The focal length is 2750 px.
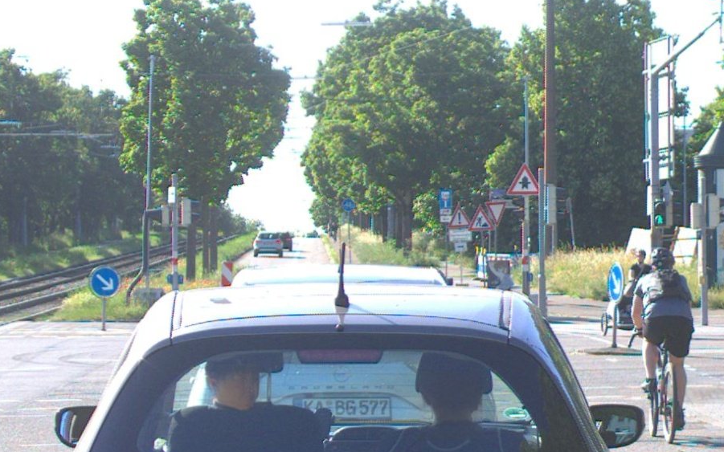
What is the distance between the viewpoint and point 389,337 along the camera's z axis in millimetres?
7120

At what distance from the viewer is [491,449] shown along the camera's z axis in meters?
8.25

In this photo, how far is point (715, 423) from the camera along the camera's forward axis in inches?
1087

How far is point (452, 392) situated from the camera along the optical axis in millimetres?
8367

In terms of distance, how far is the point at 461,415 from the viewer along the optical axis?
273 inches
